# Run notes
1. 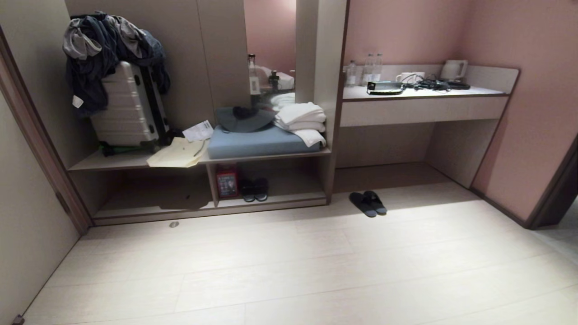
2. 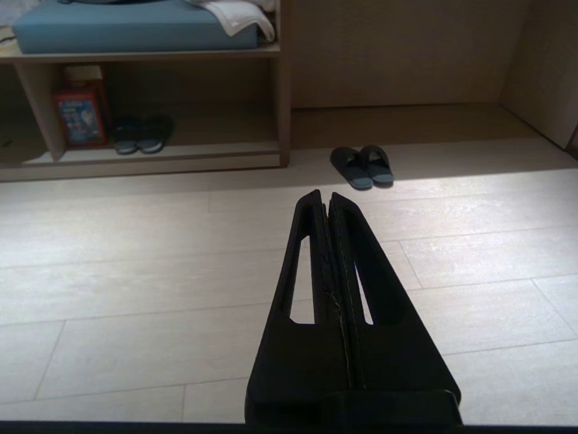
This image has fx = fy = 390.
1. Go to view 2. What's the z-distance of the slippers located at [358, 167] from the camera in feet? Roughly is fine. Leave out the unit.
5
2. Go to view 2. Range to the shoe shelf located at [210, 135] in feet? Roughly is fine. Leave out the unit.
5
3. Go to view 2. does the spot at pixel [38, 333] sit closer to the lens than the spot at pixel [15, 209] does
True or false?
True.
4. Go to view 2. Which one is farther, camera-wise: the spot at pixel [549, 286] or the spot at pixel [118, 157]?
spot at pixel [118, 157]
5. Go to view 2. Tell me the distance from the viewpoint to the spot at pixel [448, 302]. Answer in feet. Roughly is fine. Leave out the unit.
3
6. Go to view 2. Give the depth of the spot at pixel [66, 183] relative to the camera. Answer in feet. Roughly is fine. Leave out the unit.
5
